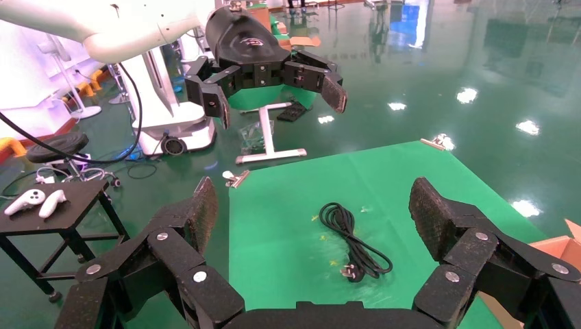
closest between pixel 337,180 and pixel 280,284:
Pixel 280,284
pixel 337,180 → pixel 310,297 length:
12.9 in
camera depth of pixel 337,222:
24.4 in
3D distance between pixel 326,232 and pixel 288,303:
6.7 in
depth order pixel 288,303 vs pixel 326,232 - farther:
Pixel 326,232
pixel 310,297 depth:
19.3 in
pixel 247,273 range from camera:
21.2 in
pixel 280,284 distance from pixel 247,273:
2.6 in
